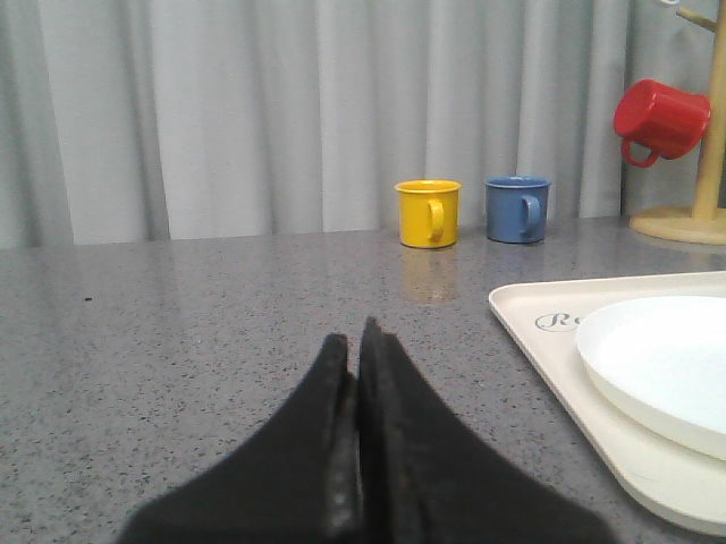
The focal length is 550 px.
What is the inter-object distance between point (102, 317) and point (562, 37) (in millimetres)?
616

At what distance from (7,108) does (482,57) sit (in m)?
0.592

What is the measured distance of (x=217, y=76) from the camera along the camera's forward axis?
0.683 meters

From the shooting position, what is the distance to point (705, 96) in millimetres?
614

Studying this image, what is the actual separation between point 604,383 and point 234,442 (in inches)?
7.83

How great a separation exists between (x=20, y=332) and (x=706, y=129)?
716 millimetres

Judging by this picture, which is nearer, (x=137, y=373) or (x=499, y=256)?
(x=137, y=373)

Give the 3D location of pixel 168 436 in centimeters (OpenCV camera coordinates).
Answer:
(-10.5, 10.3, 30.2)

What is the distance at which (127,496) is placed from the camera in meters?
0.258

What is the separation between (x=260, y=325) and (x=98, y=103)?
1.345 feet

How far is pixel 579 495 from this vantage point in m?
0.246

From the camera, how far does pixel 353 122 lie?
0.712m

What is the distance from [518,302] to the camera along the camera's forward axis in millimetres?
459

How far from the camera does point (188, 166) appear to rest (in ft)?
2.320

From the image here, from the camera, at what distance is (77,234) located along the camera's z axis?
722 mm

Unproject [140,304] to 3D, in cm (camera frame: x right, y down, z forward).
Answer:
(-20.3, 5.2, 50.8)

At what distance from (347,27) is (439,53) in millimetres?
117

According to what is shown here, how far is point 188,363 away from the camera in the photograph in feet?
1.265

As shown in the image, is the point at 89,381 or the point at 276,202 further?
the point at 276,202

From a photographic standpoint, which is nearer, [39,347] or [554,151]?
[39,347]

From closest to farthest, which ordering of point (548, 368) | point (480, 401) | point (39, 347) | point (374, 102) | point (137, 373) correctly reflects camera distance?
point (480, 401), point (548, 368), point (137, 373), point (39, 347), point (374, 102)

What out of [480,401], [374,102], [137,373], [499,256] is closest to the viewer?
[480,401]

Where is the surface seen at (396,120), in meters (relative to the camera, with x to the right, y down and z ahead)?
(0.042, -0.165, 0.725)
